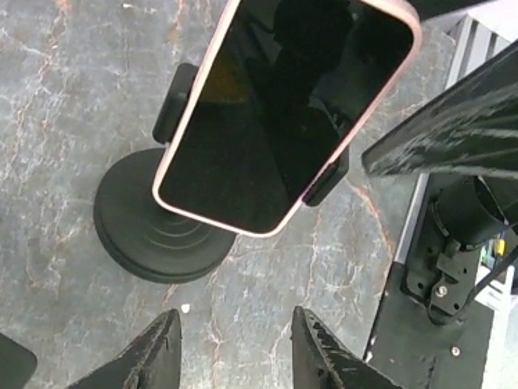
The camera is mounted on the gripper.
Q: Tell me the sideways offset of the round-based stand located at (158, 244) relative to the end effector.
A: Left by 60 millimeters
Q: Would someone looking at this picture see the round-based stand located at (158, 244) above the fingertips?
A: Yes
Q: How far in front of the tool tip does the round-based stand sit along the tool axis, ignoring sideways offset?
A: ~182 millimeters
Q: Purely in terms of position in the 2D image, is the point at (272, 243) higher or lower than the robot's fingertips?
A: Higher
